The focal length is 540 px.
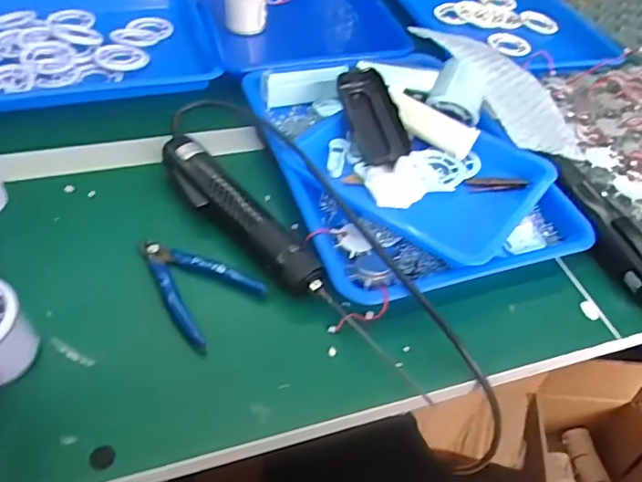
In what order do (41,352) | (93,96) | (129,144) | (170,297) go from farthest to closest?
(93,96)
(129,144)
(170,297)
(41,352)

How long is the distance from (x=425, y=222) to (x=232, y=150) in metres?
0.213

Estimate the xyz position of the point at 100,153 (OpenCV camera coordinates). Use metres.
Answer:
(-0.221, -0.087, 0.540)

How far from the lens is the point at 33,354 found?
1.250 feet

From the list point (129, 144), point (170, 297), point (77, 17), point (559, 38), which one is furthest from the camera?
point (559, 38)

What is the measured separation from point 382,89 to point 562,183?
0.669 feet

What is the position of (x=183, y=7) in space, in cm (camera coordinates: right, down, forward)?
(-18.5, -31.4, 72.6)

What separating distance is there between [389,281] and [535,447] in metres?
0.483

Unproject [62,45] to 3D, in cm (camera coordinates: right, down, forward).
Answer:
(-30.6, -23.2, 63.9)

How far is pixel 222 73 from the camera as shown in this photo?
2.058 ft

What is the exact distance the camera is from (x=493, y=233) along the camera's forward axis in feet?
1.519

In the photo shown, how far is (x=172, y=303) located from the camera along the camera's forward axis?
42.2 centimetres

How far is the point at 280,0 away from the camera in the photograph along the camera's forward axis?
2.279ft

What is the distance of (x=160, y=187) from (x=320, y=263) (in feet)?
0.604

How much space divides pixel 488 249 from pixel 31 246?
14.96 inches

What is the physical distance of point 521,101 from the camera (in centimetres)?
54.7

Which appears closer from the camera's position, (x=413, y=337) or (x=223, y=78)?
(x=413, y=337)

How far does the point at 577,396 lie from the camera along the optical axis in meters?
1.100

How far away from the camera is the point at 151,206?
1.635 feet

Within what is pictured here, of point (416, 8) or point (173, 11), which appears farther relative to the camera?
point (416, 8)

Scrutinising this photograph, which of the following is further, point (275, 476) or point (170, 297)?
point (275, 476)

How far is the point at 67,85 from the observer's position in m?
0.604

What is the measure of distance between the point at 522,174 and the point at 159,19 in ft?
1.660
